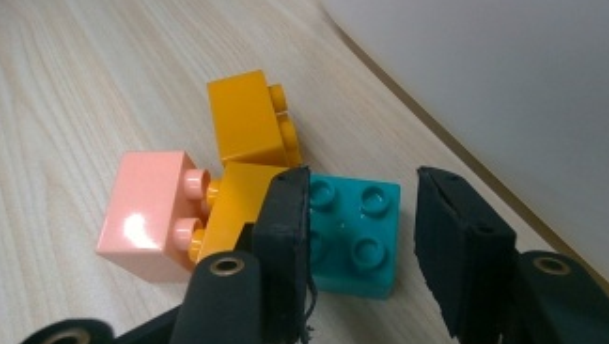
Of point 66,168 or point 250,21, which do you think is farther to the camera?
point 250,21

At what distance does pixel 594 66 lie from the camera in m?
0.076

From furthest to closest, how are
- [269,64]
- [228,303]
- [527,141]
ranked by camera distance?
[269,64]
[527,141]
[228,303]

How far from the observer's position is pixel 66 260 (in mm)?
144

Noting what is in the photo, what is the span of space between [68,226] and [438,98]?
13.7 cm

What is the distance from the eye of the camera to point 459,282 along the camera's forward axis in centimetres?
7.5

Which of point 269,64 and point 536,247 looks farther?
point 269,64

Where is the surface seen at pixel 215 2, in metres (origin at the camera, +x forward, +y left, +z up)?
(0.203, 0.043, 0.083)

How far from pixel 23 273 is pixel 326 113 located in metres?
0.120

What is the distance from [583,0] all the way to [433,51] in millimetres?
51

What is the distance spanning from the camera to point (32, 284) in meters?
0.141

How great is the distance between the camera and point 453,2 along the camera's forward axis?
100mm

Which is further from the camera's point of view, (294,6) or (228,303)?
(294,6)

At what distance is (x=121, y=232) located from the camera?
11.1 centimetres

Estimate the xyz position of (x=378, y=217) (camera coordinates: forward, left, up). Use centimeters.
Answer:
(11.7, -2.2, -1.3)

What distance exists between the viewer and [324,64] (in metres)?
0.175

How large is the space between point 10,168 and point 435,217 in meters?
0.164

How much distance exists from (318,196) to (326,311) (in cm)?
3.6

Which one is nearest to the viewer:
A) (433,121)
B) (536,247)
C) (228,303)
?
(228,303)

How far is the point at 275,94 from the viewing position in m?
0.132

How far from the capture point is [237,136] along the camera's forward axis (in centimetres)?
12.2

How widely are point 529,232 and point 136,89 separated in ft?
0.538

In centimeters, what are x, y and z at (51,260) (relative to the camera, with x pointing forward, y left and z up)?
(14.5, 8.7, -3.0)
